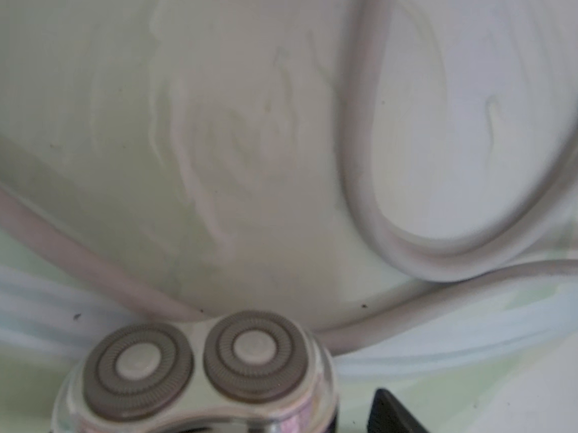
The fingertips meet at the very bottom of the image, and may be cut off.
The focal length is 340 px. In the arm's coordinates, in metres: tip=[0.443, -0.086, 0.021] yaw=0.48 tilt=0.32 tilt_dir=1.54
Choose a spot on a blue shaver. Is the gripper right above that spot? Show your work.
Blue shaver: at (197, 378)
Where the gripper would land: (242, 412)
Offset right in the image ~ -0.012 m
Offset up in the image ~ 0.027 m
Image right, in the arm's axes = (cos(yaw), sin(yaw)) = (cos(0.48), sin(0.48)) = (0.887, 0.462)
Image up, in the arm's axes = (-sin(yaw), cos(yaw)) = (-0.462, 0.887)
Move = offset right * image right + offset up * image up = -0.012 * (0.887, 0.462) + 0.027 * (-0.462, 0.887) = (-0.023, 0.018) m
Goal = tip + move = (0.443, -0.086) + (-0.023, 0.018) = (0.420, -0.068) m
Length of the move = sqrt((-0.023)**2 + 0.018**2) = 0.029 m
Lined up (within 0.02 m)? 0.029 >= 0.02, so no
